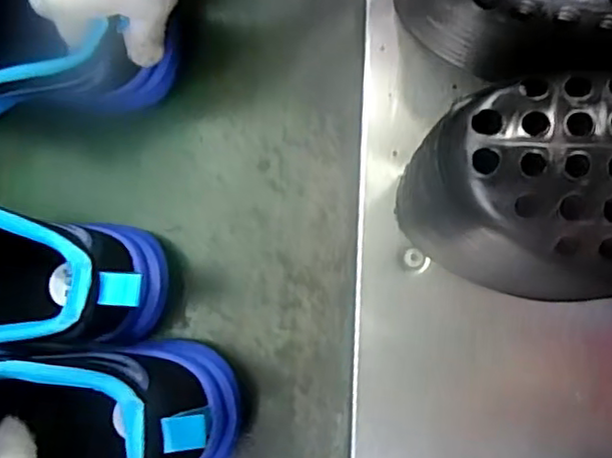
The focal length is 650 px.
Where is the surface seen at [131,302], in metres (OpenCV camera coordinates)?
(-0.085, 0.036, 0.319)

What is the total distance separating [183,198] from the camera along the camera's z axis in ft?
1.401

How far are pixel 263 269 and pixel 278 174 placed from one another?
62 millimetres

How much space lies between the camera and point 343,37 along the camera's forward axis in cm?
42.0

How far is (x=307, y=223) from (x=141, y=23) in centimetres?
15.5

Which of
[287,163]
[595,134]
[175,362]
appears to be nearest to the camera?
[595,134]

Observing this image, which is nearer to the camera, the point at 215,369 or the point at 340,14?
the point at 215,369

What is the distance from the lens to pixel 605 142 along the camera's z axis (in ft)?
0.783

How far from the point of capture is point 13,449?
32.9cm

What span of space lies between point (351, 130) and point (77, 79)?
0.165m

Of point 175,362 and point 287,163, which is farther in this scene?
point 287,163

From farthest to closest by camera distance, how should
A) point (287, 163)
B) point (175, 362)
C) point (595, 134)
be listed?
point (287, 163) > point (175, 362) > point (595, 134)

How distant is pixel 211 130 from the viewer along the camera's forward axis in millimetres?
430

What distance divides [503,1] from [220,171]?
8.71 inches

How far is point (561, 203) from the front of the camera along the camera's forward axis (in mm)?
244

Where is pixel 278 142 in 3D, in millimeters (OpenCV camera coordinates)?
(-17, -56, 418)

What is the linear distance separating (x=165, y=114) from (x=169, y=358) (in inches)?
6.57

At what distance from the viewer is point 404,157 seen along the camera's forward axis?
1.253 ft

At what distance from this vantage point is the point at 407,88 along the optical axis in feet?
1.272

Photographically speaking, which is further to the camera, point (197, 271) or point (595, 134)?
point (197, 271)

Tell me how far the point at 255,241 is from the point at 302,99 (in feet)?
0.319

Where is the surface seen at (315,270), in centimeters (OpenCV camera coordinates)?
(0.6, 2.6, 41.1)

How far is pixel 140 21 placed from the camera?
0.339 meters
